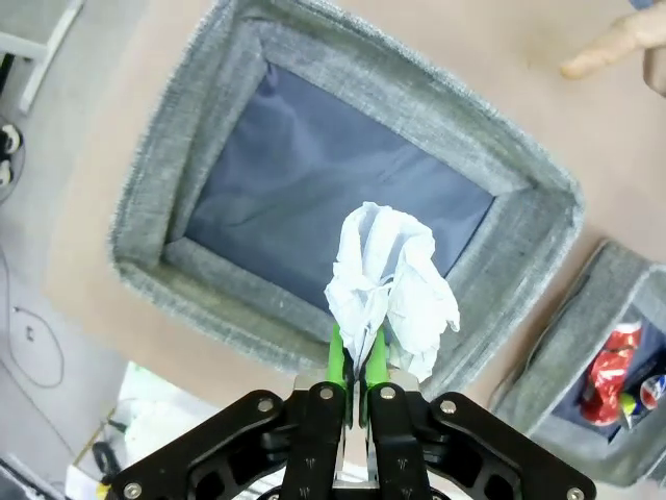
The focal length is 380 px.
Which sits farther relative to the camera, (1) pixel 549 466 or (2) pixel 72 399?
(2) pixel 72 399

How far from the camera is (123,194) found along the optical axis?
0.219 meters

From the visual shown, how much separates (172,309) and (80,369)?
1516 mm

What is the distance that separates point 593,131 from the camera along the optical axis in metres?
0.291

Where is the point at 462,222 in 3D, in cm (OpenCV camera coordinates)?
(10.4, -2.7, 30.3)

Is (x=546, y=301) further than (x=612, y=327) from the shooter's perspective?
Yes

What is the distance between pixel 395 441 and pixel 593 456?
0.498m

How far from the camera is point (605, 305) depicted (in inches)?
10.63

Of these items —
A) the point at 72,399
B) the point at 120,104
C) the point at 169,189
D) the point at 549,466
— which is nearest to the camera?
the point at 549,466

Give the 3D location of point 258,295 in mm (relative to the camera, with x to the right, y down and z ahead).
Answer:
(-66, 34, 312)

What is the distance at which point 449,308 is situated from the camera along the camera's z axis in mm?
142

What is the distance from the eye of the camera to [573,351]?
279mm

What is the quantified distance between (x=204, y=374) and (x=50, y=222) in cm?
132.3

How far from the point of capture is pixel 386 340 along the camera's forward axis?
0.148 meters

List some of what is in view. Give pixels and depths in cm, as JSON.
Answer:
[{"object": "crumpled white paper", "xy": [390, 288], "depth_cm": 13.6}]

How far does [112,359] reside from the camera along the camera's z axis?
129.8 cm

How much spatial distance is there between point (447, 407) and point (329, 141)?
0.752 feet

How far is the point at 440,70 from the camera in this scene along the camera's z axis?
197mm
